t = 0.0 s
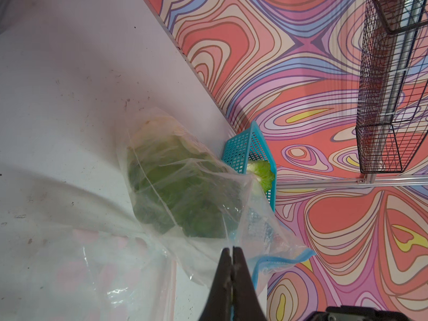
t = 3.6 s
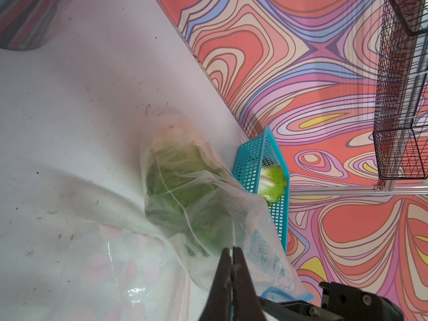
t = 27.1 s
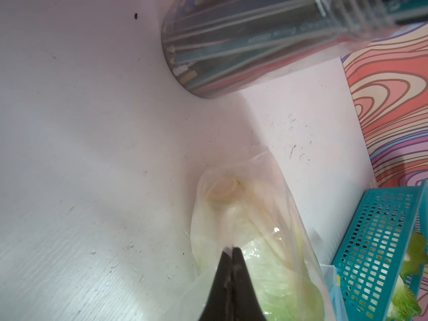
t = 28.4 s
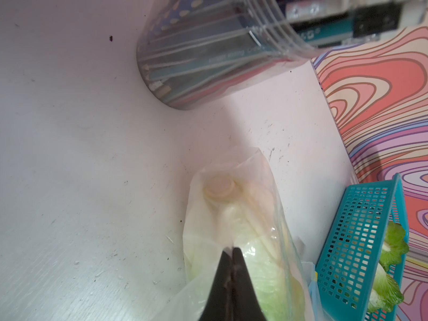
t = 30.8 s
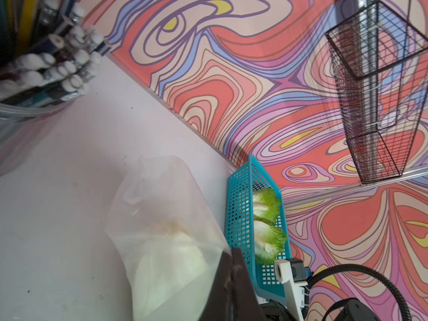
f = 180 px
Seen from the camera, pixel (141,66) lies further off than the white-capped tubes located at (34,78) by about 32.1 cm.
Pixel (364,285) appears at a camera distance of 65.7 cm.
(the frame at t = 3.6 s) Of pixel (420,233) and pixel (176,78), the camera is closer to pixel (176,78).
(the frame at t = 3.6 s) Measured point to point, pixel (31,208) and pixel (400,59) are 65.2 cm apart.
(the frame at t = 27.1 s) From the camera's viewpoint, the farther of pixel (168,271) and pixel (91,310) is pixel (168,271).
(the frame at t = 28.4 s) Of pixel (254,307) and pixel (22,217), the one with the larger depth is pixel (22,217).
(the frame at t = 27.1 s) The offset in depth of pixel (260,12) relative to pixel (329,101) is -22.8 cm.
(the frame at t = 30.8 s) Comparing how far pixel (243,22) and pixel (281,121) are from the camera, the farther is pixel (281,121).
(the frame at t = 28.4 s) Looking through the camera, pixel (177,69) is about 13.9 cm away.
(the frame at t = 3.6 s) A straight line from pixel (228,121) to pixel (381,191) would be 75.5 cm long.
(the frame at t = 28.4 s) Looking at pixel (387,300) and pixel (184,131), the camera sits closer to pixel (184,131).
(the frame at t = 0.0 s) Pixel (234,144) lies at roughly 52.8 cm from the camera.
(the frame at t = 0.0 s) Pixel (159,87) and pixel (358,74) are 48.9 cm apart.
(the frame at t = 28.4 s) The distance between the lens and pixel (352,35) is 6.6 cm.
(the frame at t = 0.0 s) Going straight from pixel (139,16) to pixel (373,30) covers 47.1 cm.
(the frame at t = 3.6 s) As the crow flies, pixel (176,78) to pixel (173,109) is 6.8 cm.
